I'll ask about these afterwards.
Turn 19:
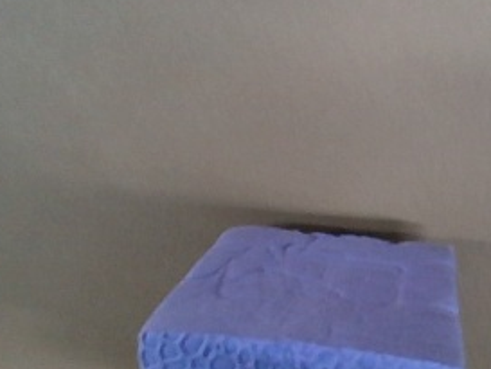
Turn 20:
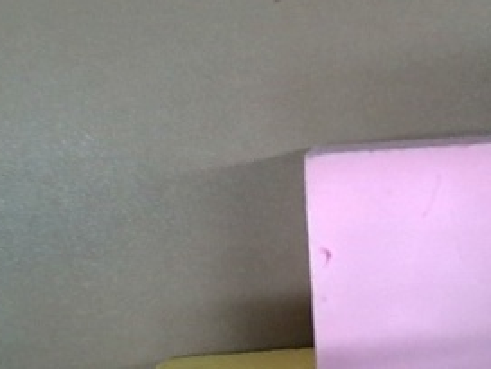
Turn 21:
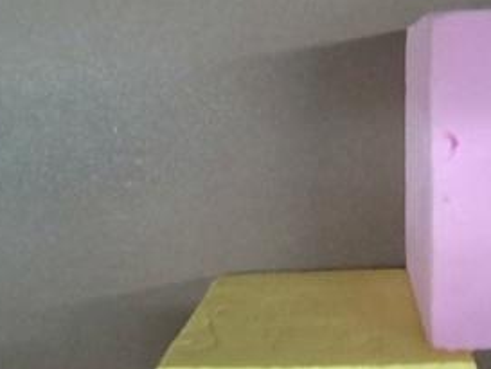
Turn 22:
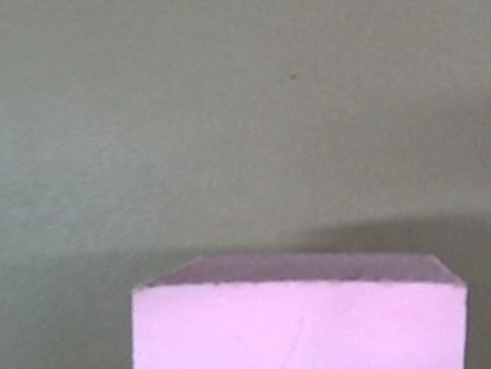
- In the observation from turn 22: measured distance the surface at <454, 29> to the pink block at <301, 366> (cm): 14.9
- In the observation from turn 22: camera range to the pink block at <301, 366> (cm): 12.4
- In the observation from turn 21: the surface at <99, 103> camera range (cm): 19.1
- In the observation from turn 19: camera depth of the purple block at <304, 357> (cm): 12.4
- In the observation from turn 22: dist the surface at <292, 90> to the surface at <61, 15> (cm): 8.3
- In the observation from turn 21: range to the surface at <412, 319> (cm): 14.7
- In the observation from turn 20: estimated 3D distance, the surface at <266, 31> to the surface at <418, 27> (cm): 4.7
